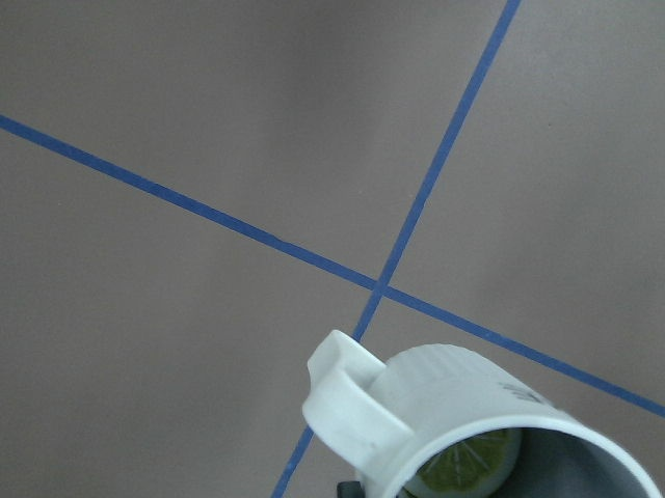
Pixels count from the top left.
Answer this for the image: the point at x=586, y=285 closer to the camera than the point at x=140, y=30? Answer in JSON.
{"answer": false}

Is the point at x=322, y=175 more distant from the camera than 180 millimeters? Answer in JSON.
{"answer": true}

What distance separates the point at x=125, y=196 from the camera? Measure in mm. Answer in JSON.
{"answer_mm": 392}

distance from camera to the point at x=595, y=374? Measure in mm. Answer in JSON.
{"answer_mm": 451}

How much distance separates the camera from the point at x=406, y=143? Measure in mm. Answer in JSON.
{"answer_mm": 402}

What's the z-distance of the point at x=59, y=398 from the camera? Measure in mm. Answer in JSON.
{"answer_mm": 416}

